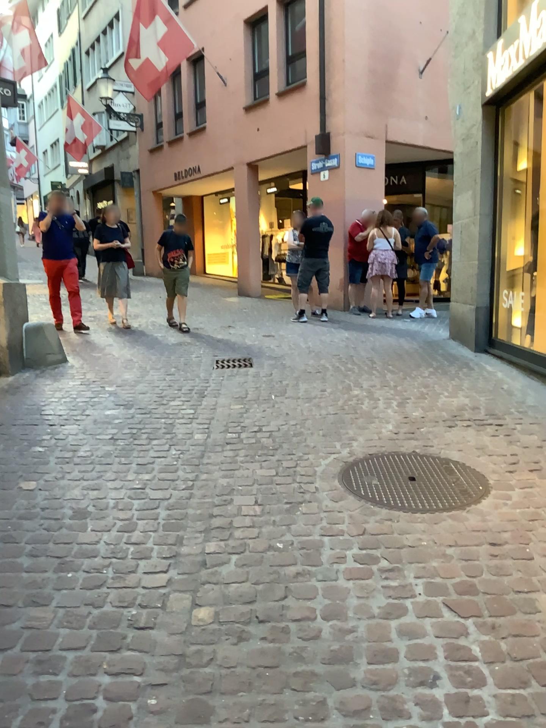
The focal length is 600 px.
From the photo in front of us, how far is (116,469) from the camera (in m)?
3.15

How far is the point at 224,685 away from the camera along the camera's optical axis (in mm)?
1661

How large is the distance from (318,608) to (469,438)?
185 cm

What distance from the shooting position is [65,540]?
244 centimetres

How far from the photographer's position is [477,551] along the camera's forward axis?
226 cm

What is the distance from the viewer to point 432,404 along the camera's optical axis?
415cm

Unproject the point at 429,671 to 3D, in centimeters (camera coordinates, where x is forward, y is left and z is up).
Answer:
(168, -44, -87)

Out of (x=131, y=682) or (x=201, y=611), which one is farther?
(x=201, y=611)

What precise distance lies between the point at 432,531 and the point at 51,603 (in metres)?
1.45

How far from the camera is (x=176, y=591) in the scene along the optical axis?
2.09 metres

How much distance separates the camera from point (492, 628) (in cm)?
183

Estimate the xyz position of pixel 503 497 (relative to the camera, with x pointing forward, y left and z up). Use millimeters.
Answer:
(2701, -1034, -633)

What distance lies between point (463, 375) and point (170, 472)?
275cm

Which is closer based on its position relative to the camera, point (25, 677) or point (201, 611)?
point (25, 677)

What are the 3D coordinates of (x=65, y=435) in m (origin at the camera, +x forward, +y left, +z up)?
(3.67, 1.25, -0.48)

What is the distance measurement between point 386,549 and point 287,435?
1392 mm

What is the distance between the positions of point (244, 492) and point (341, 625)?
1082 millimetres

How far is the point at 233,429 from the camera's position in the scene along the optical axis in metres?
3.75

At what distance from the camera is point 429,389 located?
177 inches

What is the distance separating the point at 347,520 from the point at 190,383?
249 cm
